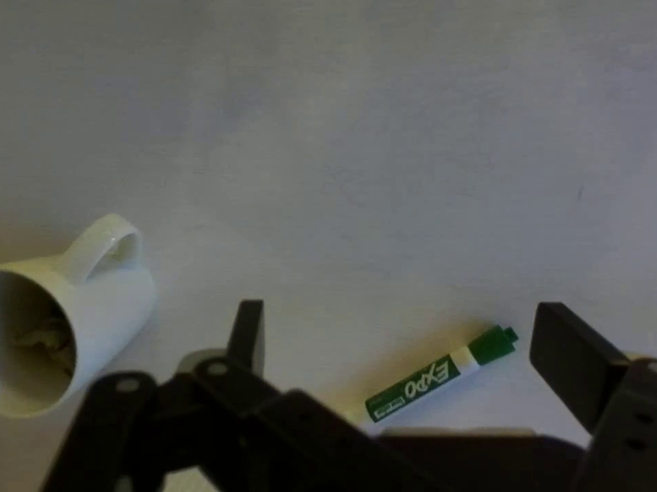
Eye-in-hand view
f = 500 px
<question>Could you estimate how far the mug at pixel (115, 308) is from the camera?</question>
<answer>approximately 28.9 centimetres</answer>
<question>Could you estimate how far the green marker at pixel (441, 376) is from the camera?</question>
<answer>approximately 33.0 centimetres</answer>
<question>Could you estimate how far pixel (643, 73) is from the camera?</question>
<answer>approximately 28.8 centimetres</answer>
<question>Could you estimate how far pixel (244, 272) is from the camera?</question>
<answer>approximately 34.3 centimetres</answer>
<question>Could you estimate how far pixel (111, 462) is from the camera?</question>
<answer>approximately 8.4 centimetres</answer>
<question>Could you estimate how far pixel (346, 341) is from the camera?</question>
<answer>approximately 34.2 centimetres</answer>
